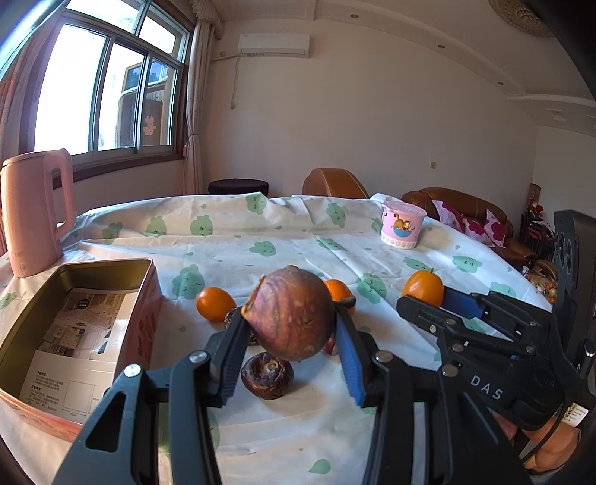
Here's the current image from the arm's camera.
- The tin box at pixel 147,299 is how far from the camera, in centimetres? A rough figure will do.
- About 18 cm.
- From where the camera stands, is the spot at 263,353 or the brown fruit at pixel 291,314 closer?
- The brown fruit at pixel 291,314.
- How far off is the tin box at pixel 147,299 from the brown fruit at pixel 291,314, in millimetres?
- About 160 mm.
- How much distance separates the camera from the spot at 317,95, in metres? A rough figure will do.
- About 2.05 m.
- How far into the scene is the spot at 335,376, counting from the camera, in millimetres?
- About 166 mm.
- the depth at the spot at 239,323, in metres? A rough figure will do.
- About 0.10 m.
